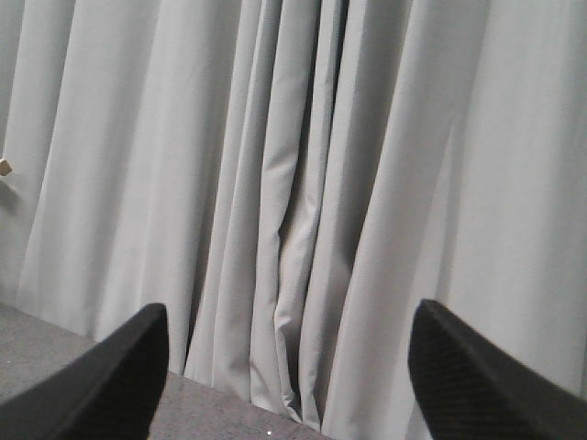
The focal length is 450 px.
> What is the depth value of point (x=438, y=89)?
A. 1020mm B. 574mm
B
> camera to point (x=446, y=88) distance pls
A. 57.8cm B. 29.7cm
A
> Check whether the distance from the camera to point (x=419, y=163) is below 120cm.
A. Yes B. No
A
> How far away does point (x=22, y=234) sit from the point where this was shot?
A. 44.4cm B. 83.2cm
B
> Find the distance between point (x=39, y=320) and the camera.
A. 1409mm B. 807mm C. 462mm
B
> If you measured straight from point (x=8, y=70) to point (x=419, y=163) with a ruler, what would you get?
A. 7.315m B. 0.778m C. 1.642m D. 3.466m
B
